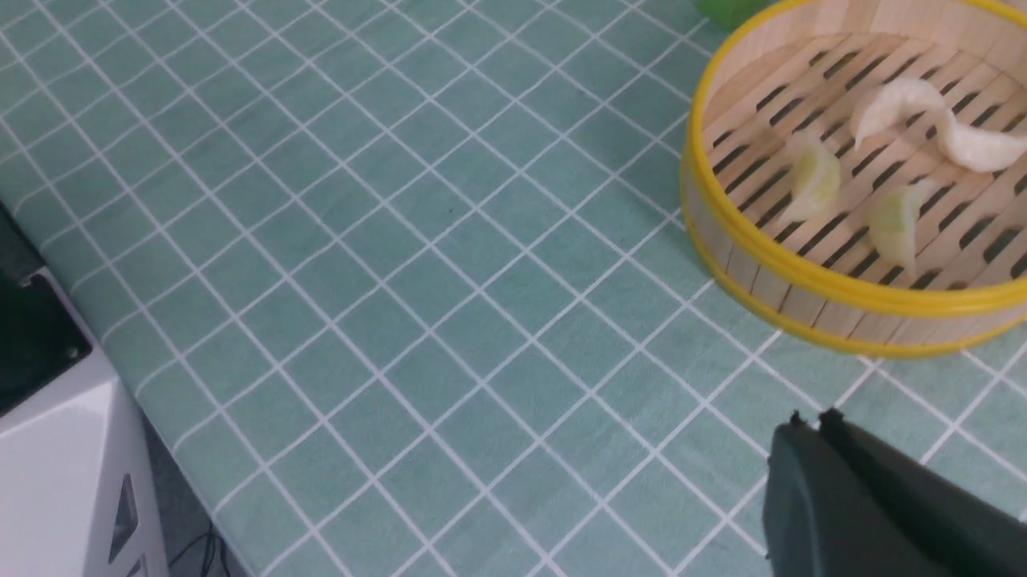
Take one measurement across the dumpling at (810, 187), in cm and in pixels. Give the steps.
Physical size ~ 5.0 cm
Opposite edges: (809, 218), (814, 133)
Apparent size = sqrt((814 - 809)**2 + (218 - 133)**2) = 85 px
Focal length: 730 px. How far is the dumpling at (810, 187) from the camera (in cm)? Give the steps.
Distance = focal length * physical size / apparent size = 730 * 5.0 / 85 = 42.9 cm
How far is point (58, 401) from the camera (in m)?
0.448
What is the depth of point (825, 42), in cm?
46.1
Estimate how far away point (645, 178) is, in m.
0.469
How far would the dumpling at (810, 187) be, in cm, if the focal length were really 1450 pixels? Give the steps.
Distance = focal length * physical size / apparent size = 1450 * 5.0 / 85 = 85.3 cm
